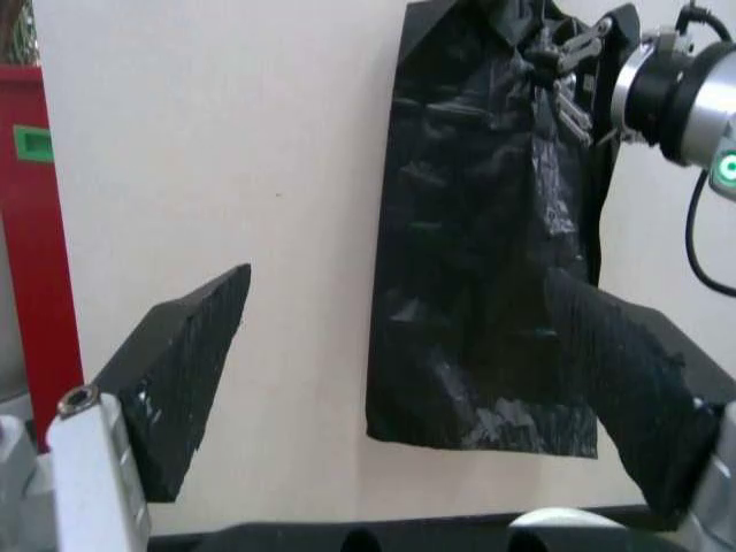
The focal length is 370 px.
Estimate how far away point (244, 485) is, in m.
0.61
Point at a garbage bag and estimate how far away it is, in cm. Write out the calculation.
Location: (495, 192)
Edges: (381, 216), (597, 231)
Span in pixels = √((597 − 381)² + (231 − 216)²) = 217 px
Actual span ≈ 29.8 cm
Depth = focal length × actual span / span in pixels = 370 × 29.8 / 217 = 50.8 cm
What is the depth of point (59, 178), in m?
0.46
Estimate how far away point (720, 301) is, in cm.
66.2
